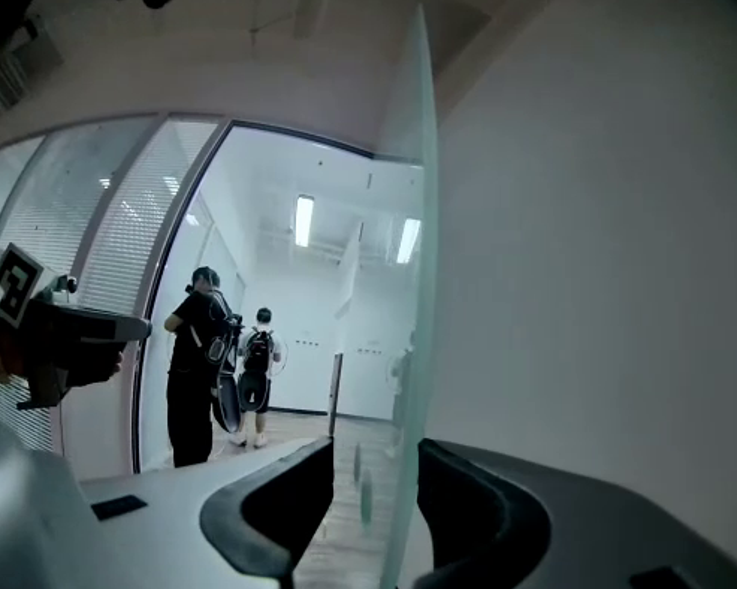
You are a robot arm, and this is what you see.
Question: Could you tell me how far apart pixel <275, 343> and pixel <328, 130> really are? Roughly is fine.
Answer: 218 centimetres.

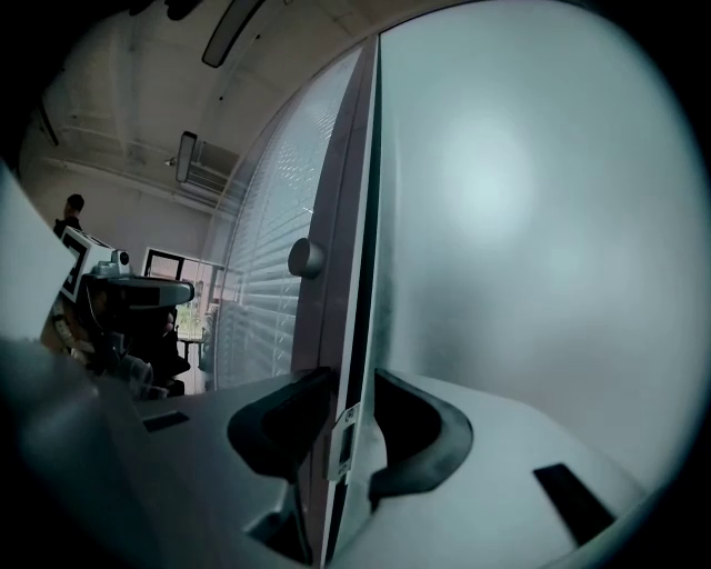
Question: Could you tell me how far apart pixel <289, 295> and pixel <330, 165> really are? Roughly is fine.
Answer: 14 centimetres.

